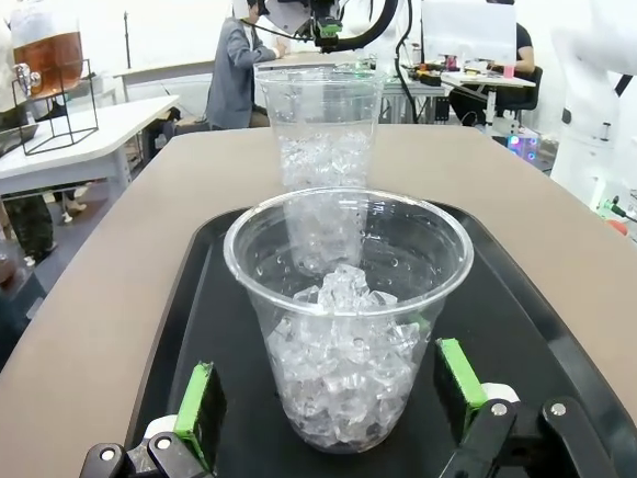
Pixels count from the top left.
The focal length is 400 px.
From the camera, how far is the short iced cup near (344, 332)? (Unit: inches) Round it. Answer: 5
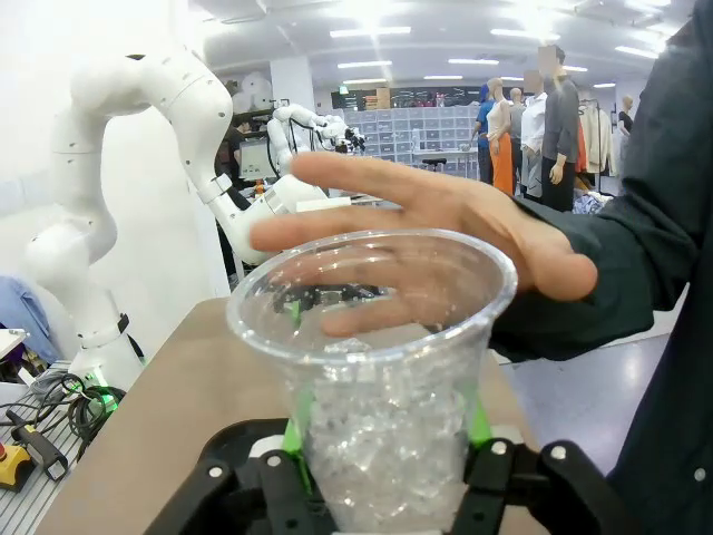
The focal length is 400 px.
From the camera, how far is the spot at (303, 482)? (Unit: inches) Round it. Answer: 4
